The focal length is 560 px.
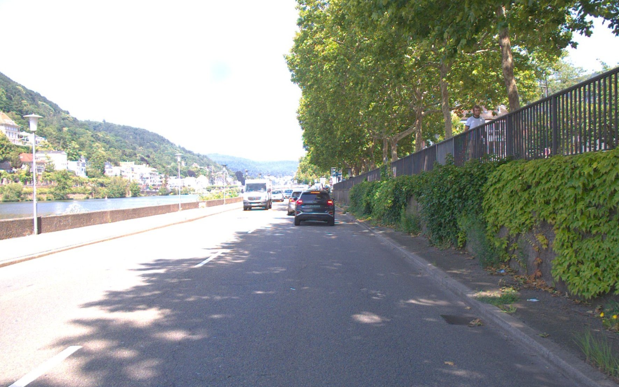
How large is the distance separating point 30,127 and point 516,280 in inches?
674

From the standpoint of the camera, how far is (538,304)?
7.03m

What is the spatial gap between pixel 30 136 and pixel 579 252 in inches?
716

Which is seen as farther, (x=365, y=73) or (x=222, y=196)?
(x=222, y=196)

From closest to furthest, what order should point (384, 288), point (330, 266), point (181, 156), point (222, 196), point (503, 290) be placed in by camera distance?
point (503, 290)
point (384, 288)
point (330, 266)
point (181, 156)
point (222, 196)

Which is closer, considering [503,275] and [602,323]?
[602,323]

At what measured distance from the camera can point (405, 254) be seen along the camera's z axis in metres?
13.4

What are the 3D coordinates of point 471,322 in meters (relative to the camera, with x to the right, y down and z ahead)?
(1.99, 1.51, 6.88)

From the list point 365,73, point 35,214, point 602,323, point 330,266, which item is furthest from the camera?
point 365,73

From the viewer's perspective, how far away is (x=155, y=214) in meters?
35.1

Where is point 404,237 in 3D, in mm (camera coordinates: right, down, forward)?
(2846, 1256, 16764)

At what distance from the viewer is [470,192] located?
11.0 meters

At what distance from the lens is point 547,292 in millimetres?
7659

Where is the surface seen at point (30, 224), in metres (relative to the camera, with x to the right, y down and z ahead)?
(-9.57, 1.03, 19.66)

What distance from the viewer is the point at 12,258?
1329cm

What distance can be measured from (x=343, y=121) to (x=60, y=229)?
21.7 meters

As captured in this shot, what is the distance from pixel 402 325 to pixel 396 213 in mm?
15043

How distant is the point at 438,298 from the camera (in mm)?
8239

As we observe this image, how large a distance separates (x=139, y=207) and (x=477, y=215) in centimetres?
2460

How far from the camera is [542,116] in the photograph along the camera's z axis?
8943mm

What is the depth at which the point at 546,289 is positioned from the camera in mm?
7814

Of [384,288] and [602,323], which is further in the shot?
[384,288]

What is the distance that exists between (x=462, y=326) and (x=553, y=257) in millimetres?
2420
